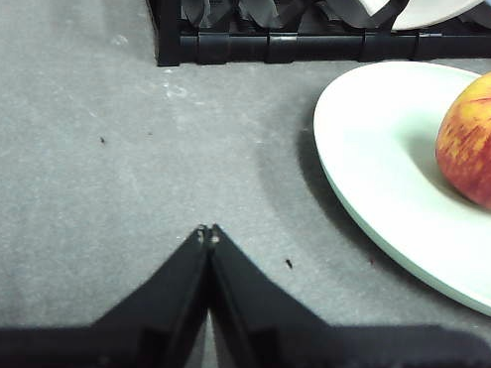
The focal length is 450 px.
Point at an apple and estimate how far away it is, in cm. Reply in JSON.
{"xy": [483, 139], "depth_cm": 22.7}
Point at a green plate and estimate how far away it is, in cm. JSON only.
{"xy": [369, 150], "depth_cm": 28.4}
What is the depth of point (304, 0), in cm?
33.4
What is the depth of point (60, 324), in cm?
18.4
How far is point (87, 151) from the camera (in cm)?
25.6
